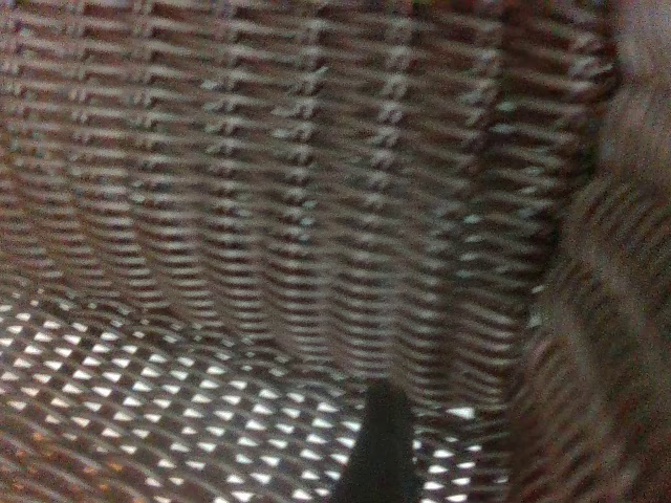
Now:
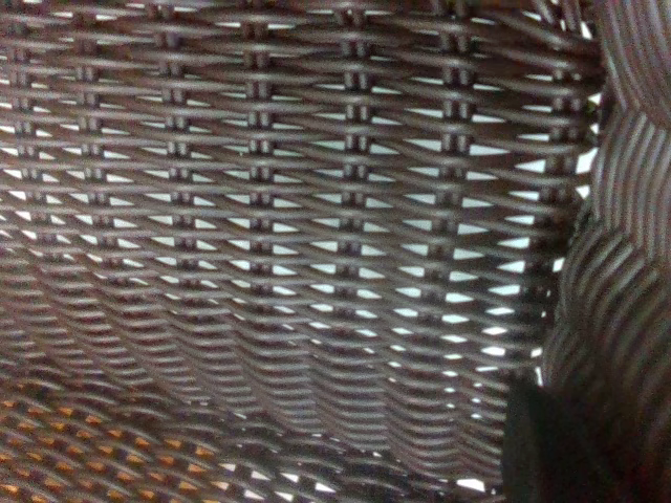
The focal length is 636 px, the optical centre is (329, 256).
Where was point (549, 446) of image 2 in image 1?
on the gripper
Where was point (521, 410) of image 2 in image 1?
on the gripper
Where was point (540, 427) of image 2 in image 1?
on the gripper
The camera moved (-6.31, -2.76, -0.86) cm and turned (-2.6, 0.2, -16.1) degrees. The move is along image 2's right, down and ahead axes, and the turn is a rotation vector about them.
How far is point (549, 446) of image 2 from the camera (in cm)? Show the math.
In image 1: it moves with the camera, so can't triangulate
Depth by eye ~ 9.8 cm
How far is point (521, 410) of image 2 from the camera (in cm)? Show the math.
In image 1: it moves with the camera, so can't triangulate
Depth by eye ~ 11.4 cm
